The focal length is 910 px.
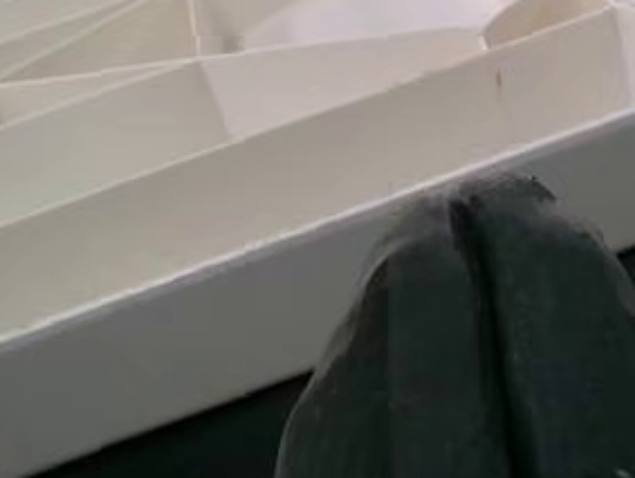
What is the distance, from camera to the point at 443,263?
0.237 ft

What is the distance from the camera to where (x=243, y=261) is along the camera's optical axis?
0.17 m

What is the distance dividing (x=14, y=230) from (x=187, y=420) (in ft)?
0.20

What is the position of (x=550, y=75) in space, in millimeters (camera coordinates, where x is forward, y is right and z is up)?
(206, 55, 39)

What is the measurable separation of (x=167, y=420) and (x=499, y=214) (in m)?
0.13

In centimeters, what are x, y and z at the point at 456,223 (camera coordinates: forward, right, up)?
(7.7, 1.2, 0.1)

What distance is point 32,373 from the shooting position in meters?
0.18

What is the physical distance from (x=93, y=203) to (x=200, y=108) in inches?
2.06

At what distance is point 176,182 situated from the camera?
0.21 meters

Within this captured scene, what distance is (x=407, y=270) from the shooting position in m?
0.07

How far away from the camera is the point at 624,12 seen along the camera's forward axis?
20.5 cm

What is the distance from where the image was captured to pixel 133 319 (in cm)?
17.6

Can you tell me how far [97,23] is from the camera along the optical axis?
0.35m

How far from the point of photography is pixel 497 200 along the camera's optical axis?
0.08m

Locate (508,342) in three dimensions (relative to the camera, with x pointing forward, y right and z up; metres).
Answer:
(0.066, 0.014, -0.007)
